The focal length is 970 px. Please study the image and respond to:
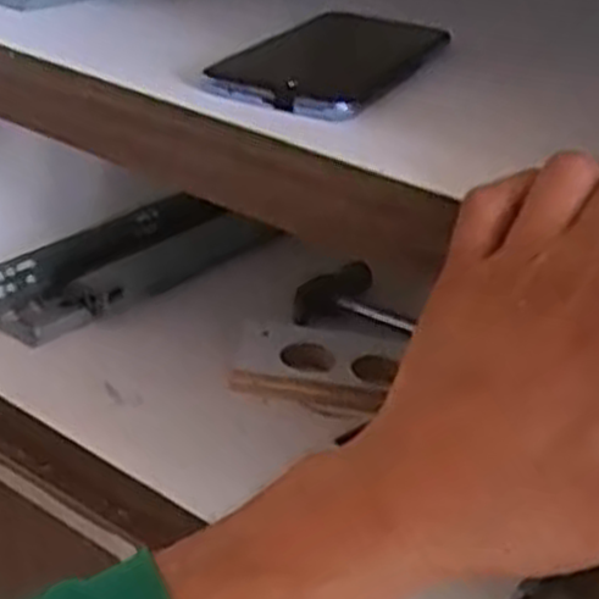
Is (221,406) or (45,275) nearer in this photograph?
(221,406)

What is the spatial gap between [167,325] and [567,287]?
38.7cm

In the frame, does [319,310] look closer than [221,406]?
No

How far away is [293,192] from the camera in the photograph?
1.302 feet

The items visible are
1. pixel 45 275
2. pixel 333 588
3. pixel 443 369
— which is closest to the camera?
pixel 333 588

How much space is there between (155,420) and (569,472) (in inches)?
13.24

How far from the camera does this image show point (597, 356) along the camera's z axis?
0.30 m

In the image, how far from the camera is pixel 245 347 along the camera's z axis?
0.63 meters

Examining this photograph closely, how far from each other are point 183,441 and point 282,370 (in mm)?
82

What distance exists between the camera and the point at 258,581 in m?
0.28

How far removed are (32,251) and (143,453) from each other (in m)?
0.17

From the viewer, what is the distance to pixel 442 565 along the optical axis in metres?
0.29

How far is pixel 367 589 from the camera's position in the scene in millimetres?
287

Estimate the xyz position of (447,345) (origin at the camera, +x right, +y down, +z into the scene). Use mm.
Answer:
(48, 16, 325)

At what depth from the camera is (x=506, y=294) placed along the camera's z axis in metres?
0.32

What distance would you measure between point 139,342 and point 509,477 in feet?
1.27

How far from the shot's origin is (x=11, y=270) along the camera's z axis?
637 millimetres

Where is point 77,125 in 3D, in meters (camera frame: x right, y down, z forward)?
(-0.103, -0.081, 0.451)

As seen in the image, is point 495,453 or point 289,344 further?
point 289,344

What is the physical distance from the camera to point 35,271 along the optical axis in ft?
2.16

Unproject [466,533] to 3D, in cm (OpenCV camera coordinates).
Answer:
(4.9, 7.0, 29.0)

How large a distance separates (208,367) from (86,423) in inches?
3.52

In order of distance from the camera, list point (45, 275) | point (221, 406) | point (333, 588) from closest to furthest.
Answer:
1. point (333, 588)
2. point (221, 406)
3. point (45, 275)
